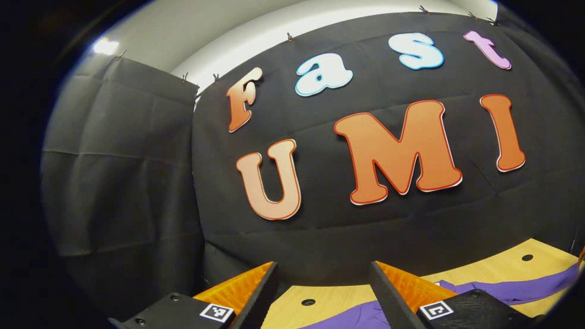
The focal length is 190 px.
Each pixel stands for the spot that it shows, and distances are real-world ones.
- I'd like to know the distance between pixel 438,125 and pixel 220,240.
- 1132 millimetres.
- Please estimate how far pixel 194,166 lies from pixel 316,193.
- 777 millimetres.
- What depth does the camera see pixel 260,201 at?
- 797 millimetres.
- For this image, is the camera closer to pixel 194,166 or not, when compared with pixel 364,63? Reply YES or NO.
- NO.
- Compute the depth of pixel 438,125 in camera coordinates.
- 463 millimetres.
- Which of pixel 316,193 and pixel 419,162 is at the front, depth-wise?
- Pixel 419,162.
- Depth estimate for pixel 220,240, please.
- 894 millimetres.
